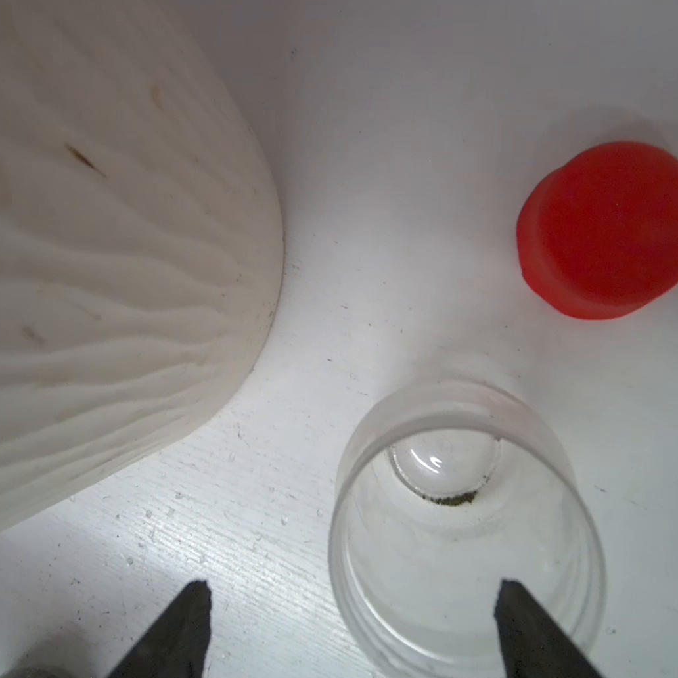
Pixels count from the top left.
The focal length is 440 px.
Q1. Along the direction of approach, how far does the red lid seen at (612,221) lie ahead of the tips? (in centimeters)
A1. 12.6 centimeters.

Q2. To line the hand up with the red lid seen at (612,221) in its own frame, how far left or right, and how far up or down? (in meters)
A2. 0.108 meters to the right; 0.051 meters up.

